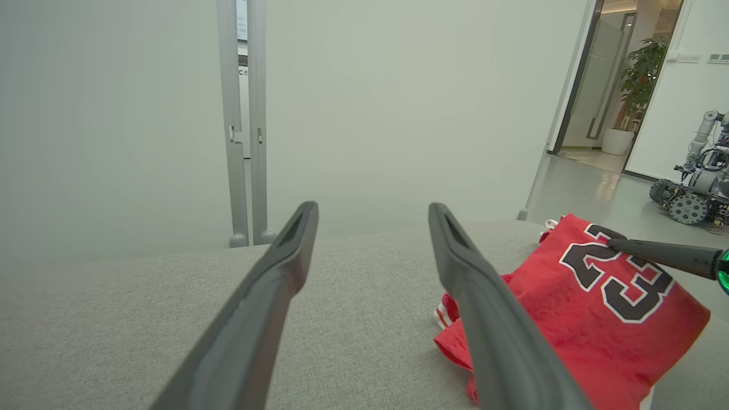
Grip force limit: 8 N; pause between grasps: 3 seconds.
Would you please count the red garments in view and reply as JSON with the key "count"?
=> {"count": 1}
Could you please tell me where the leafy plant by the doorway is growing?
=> The leafy plant is in a white pot.
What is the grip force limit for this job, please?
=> 8 N
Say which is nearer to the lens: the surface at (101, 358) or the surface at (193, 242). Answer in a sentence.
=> Comparing how far the surface at (101, 358) and the surface at (193, 242) are from the camera, the nearer is the surface at (101, 358).
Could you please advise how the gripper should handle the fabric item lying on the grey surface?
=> Pinch a raised fold of the fabric gently and lift it slowly so that it does not snag or slip.
